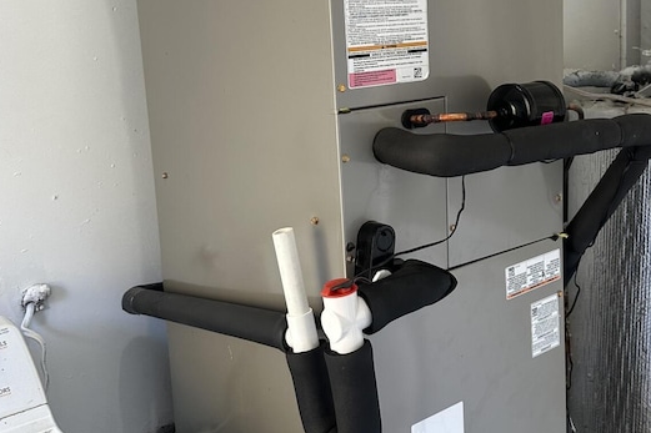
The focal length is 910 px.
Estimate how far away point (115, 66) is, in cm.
176.5
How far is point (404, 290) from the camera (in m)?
1.294
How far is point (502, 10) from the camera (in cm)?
150.4
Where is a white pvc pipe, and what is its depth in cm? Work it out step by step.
Pixel: (294, 293)
Endpoints: (281, 227), (305, 350)
Span in pixels = sqrt((305 - 281)**2 + (350 - 227)**2) = 125 px
True span ~ 17.3 cm
Distance = focal length * true span / span in pixels = 910 * 17.3 / 125 = 125.9 cm
